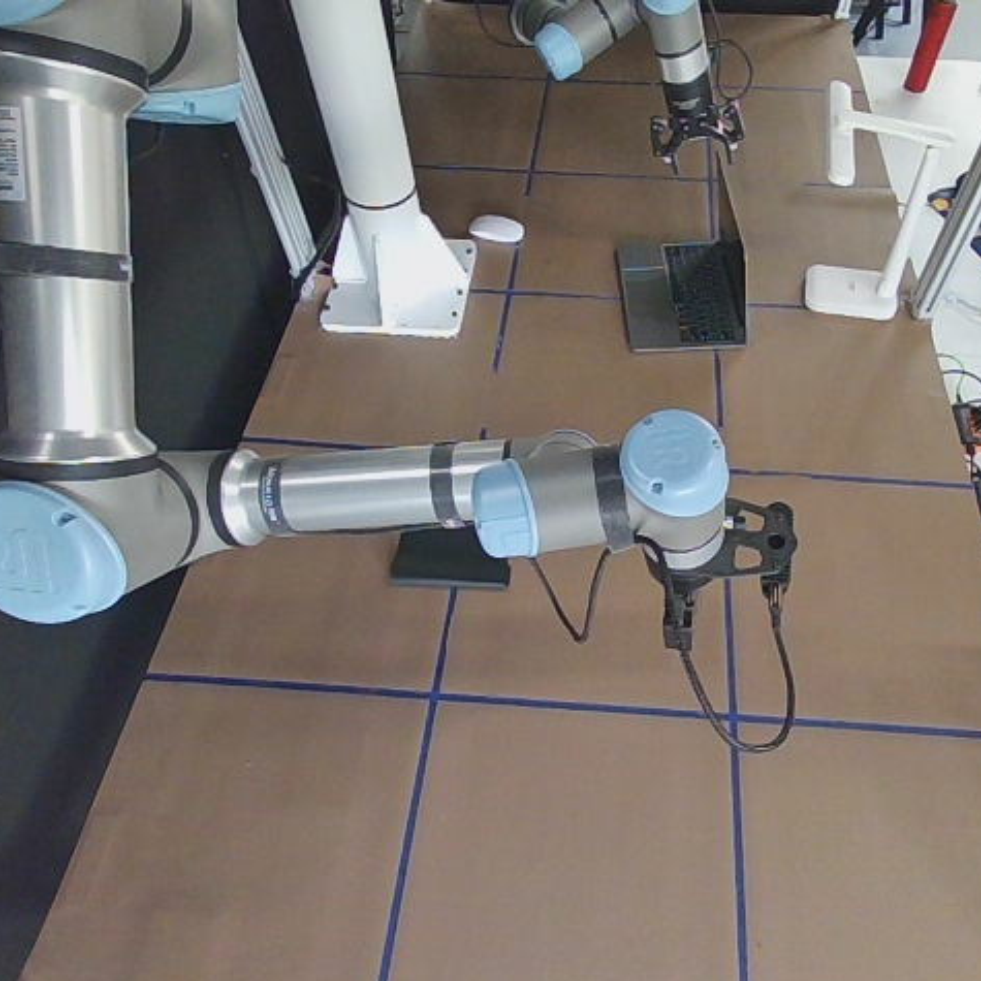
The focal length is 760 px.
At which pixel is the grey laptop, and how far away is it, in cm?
(678, 296), 146.7 cm
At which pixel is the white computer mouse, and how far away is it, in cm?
(496, 228), 156.5 cm
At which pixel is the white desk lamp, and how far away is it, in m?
(849, 292), 1.447 m
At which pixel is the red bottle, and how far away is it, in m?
(934, 29), 2.003 m
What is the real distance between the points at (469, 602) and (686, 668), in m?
0.32
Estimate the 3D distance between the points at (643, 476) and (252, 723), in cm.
73.9
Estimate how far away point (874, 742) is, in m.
0.99
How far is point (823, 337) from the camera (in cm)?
141.5
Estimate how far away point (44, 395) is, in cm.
56.7
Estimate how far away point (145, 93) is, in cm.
57.7
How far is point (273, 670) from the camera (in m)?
1.04
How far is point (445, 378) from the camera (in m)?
1.35
